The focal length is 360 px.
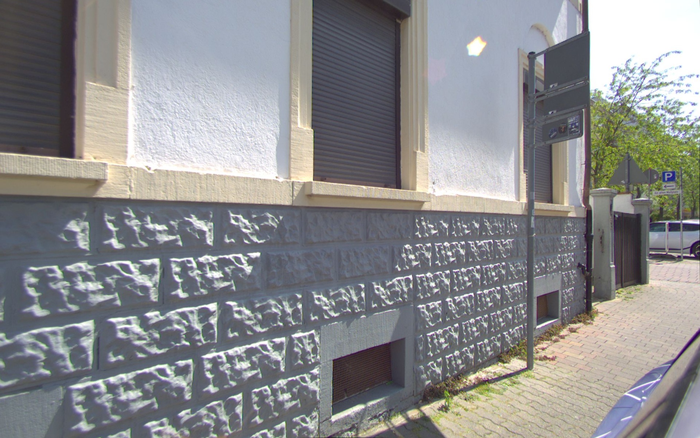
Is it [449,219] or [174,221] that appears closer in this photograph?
[174,221]

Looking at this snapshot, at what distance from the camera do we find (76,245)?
145cm

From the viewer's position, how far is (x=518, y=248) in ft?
13.1

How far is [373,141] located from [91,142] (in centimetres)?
181

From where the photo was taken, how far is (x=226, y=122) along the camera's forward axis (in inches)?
74.8

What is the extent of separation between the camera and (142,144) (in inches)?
65.7

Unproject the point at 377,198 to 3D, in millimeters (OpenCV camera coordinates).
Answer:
(232, -109, 2574)

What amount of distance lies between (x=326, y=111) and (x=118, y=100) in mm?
1261

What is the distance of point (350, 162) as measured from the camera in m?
2.60

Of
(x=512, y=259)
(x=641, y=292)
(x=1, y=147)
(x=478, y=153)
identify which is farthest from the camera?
(x=641, y=292)

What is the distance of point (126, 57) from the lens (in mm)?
1598

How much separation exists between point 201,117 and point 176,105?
13cm

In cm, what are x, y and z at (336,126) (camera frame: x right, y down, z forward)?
(-6, -59, 252)

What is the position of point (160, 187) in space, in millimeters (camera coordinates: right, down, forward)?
(-851, -124, 1666)

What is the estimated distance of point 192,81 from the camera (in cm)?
181

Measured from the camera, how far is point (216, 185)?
182 centimetres

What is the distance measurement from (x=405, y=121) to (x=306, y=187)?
1214mm

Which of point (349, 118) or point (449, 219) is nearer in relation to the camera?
point (349, 118)

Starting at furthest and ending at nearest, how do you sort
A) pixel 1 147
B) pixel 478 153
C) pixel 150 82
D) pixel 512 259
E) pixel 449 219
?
pixel 512 259, pixel 478 153, pixel 449 219, pixel 150 82, pixel 1 147

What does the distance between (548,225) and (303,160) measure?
144 inches

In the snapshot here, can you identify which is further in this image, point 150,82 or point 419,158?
point 419,158

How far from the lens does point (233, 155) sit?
75.9 inches

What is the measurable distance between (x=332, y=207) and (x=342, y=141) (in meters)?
0.51
